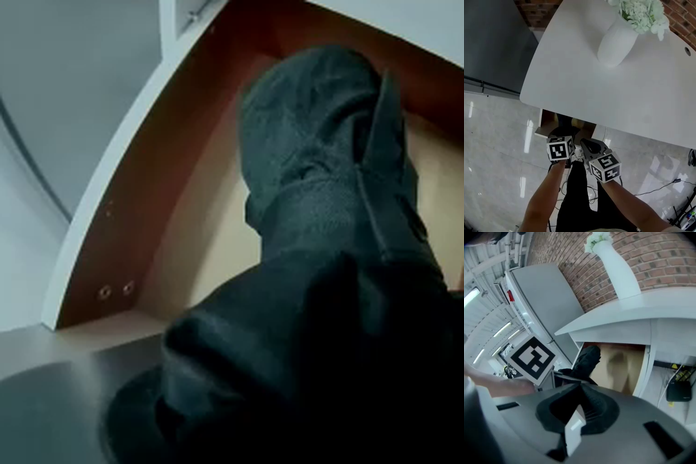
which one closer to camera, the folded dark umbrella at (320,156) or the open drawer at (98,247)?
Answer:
The folded dark umbrella
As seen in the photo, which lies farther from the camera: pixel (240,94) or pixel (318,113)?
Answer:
Pixel (240,94)
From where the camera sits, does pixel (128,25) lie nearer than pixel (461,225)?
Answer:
No
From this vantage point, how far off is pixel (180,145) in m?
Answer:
0.220 m
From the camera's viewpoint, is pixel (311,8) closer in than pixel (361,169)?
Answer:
No
